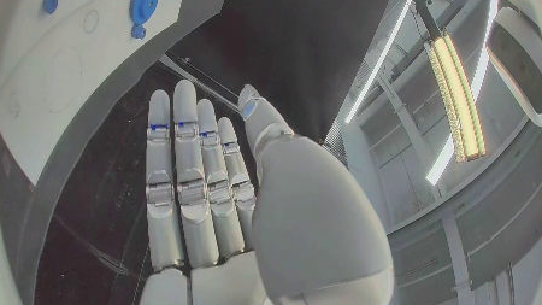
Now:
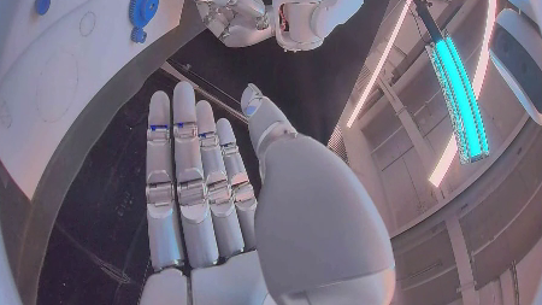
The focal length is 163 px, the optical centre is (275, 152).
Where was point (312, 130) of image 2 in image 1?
[310, 125]
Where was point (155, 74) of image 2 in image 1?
[154, 66]
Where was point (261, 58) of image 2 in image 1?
[260, 52]
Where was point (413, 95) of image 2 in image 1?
[412, 94]
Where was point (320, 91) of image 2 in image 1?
[319, 86]
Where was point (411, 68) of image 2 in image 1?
[410, 66]
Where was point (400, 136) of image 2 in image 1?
[399, 134]
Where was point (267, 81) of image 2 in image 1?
[267, 73]
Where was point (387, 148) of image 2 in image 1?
[385, 146]
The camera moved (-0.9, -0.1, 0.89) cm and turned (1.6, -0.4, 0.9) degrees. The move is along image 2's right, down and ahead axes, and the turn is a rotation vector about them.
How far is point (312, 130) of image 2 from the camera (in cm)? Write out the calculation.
Match in image 1: (310, 125)
Lens distortion: small
Corrected for the turn = (310, 125) rotated by (-1.6, 0.4, -0.9) degrees = (311, 129)
Parallax in x = 311 − 312 = -1 px, too small to triangulate
Estimated depth ≈ 135.2 cm
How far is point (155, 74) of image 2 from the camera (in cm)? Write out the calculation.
Match in image 1: (154, 66)
Lens distortion: too large to triangulate
Estimated depth ≈ 69.9 cm
